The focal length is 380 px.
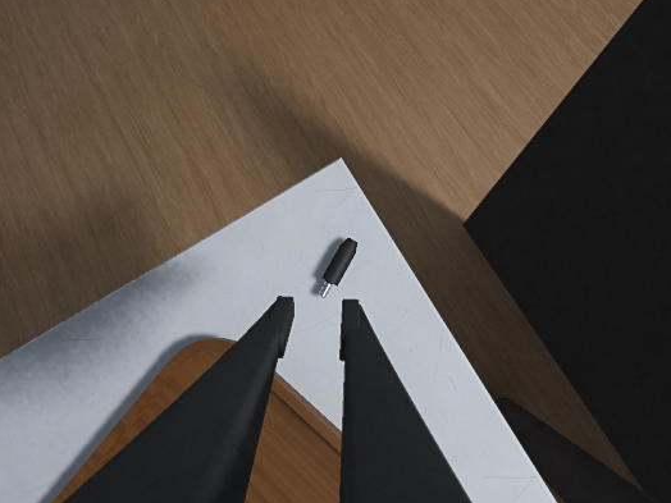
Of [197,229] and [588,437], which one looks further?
[197,229]

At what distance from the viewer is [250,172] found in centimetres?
130.6

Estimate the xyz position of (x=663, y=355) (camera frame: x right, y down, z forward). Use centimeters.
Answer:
(51.3, 16.1, 59.2)

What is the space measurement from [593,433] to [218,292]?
3.916 ft

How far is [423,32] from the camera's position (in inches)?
51.26

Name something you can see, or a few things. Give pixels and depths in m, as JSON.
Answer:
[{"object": "plug", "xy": [338, 265], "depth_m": 0.248}]

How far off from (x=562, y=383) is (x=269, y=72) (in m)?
1.370

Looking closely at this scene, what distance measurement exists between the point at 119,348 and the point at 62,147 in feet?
4.950

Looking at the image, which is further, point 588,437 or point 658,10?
point 588,437

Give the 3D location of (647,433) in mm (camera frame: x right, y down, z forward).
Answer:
(650, 378, 797)

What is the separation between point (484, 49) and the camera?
1.261 meters

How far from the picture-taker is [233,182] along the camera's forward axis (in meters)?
1.308

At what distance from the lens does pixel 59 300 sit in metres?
1.325

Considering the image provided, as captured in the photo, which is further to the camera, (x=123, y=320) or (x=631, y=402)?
(x=631, y=402)

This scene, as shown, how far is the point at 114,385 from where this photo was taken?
26.8 cm

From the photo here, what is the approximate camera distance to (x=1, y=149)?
1.460 m

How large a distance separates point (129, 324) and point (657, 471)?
113.2 cm

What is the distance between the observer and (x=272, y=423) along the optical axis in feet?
0.809
